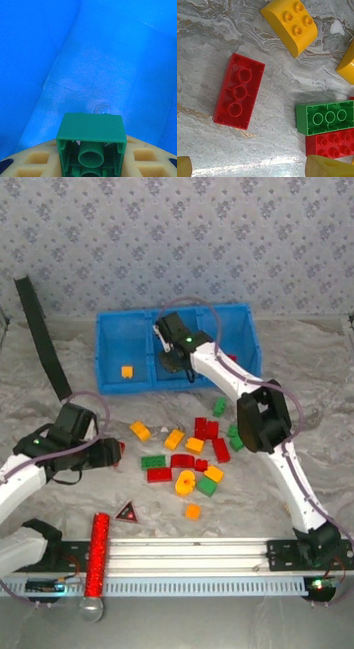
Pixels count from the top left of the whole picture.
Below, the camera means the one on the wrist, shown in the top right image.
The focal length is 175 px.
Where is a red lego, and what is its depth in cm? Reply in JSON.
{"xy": [238, 91], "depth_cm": 16.2}
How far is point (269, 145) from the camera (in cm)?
19.4
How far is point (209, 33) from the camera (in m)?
0.169
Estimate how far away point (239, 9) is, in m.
0.176
